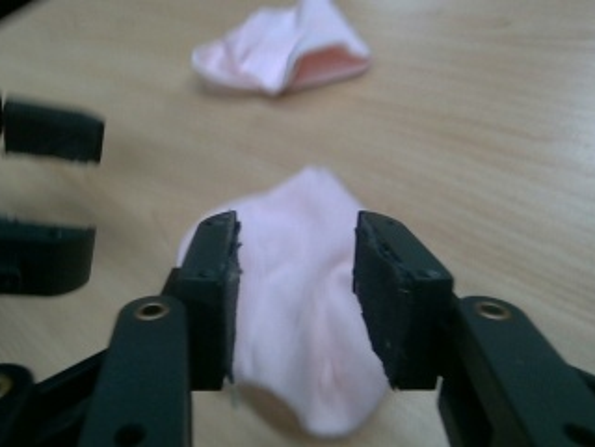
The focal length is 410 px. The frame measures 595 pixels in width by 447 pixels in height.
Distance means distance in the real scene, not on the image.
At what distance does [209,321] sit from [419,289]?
37 mm

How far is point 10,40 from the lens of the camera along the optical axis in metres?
0.360

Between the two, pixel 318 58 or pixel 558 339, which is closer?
pixel 558 339

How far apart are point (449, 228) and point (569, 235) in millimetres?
45

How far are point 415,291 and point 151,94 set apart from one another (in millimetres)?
253

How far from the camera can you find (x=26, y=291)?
0.117m

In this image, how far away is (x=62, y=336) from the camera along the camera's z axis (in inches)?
6.61

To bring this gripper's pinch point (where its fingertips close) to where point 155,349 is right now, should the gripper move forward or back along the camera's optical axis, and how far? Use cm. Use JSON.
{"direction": "back", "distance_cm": 5.6}

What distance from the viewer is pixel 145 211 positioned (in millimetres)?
206

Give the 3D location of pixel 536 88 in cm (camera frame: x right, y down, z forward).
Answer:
(12.5, -7.1, 22.1)

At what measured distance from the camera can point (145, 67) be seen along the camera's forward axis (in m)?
0.291

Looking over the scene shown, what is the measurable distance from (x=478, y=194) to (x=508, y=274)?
40 millimetres

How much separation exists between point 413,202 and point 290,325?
88 mm

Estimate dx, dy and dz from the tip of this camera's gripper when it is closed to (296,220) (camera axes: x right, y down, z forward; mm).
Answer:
(0, -8, 58)

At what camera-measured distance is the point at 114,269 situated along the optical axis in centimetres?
18.6

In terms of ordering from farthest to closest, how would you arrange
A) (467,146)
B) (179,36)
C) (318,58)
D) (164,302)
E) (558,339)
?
(179,36) → (318,58) → (467,146) → (558,339) → (164,302)

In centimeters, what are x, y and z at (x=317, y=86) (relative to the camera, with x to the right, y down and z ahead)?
(1.2, -8.4, 24.9)

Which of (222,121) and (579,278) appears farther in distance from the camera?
(222,121)

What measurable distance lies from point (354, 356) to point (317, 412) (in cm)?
2.0

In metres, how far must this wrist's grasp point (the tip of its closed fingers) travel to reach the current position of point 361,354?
0.042

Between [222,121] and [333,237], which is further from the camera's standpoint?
[222,121]

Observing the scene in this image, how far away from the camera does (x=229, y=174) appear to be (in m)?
0.214

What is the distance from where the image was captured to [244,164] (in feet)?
0.709

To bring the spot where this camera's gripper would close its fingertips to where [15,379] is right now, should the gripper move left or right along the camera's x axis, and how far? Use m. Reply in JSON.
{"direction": "left", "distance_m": 0.039}

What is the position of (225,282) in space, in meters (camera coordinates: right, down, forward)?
(-0.013, 0.010, 0.071)

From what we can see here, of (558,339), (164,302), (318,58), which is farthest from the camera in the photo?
(318,58)

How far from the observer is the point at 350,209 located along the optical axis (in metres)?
0.176
